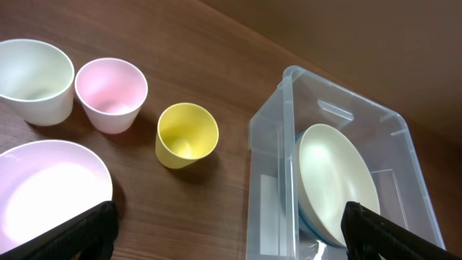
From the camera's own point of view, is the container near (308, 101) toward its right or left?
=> right
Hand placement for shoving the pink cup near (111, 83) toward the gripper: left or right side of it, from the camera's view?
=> left
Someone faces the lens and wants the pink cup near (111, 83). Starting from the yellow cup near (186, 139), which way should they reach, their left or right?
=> right
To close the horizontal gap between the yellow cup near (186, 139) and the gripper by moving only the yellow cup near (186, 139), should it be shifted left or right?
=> right
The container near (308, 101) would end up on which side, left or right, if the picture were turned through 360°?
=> right
